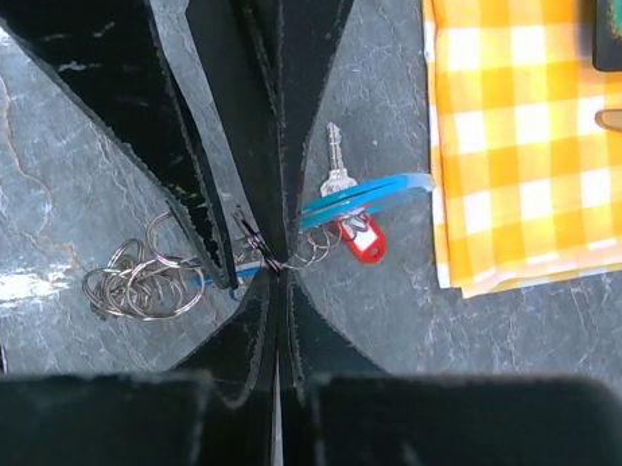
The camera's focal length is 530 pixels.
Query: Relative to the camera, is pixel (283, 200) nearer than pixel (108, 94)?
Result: no
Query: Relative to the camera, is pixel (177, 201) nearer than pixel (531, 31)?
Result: yes
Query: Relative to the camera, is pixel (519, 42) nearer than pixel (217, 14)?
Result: no
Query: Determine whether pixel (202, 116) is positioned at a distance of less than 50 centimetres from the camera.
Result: yes
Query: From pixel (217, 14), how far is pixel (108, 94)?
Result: 3.7 centimetres
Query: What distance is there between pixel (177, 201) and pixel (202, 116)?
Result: 19.4 centimetres
